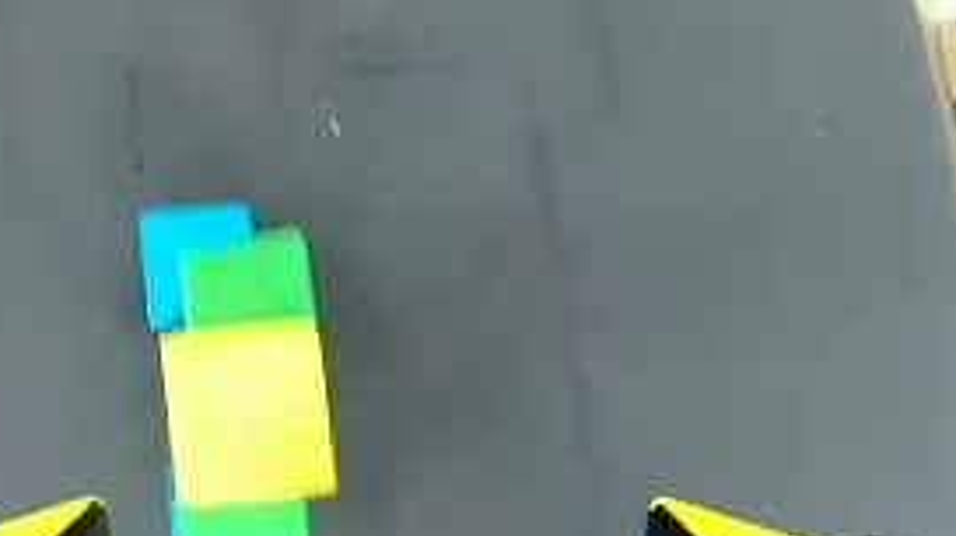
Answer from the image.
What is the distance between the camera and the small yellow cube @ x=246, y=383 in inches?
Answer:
5.2
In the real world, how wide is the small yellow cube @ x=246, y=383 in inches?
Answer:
1.2
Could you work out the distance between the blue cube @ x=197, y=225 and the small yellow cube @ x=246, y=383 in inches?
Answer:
2.8
